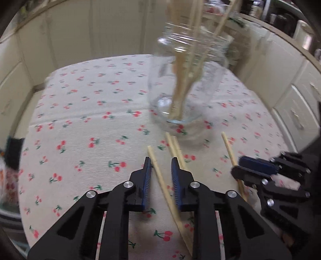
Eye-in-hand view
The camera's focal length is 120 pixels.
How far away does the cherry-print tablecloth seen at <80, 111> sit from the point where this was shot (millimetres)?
Its depth is about 156 millimetres.
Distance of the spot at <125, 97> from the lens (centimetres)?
I'd estimate 18.6 centimetres.
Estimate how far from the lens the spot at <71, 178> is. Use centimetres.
It's 10.4 centimetres away.
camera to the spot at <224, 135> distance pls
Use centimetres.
I'd say 17.0 centimetres.
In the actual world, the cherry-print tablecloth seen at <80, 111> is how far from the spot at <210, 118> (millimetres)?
Looks like 203 millimetres.
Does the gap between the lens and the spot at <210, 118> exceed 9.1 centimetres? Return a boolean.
true
